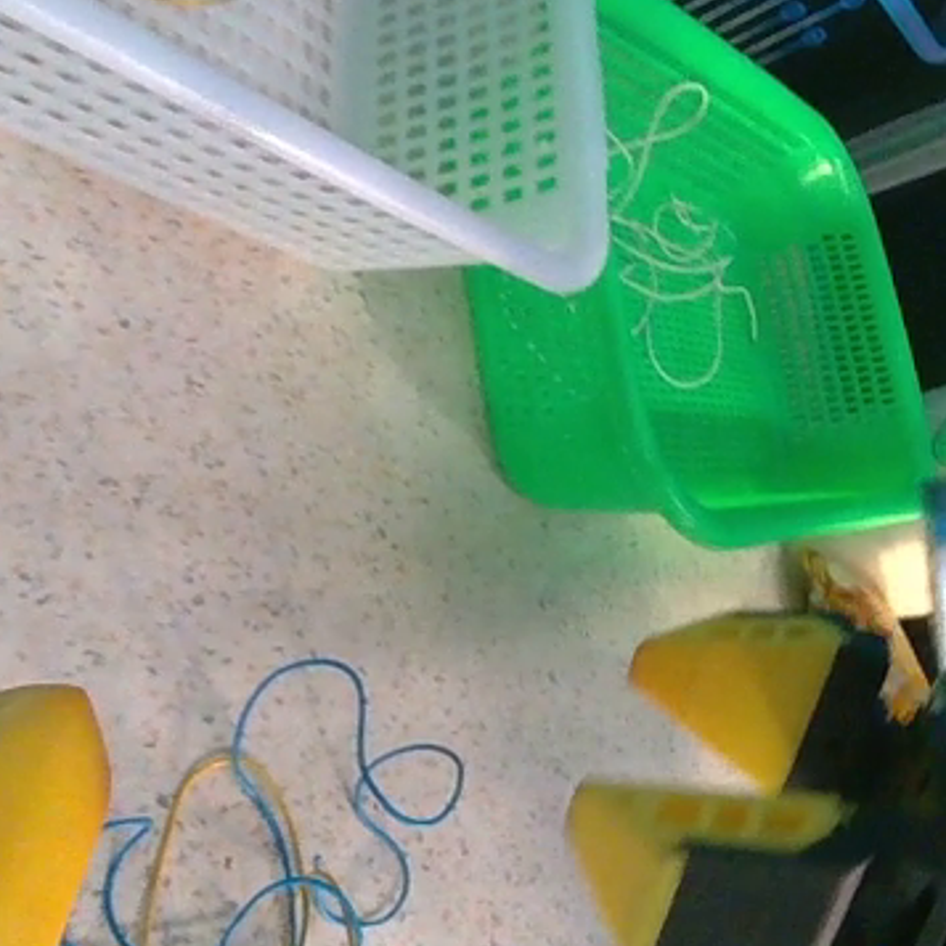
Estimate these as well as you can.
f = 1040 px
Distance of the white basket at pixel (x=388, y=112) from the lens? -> From the lens, the white basket at pixel (x=388, y=112) is about 425 mm away.
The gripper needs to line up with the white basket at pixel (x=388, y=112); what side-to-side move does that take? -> The lateral shift required before the jaws line up with the white basket at pixel (x=388, y=112) is 94 mm left.
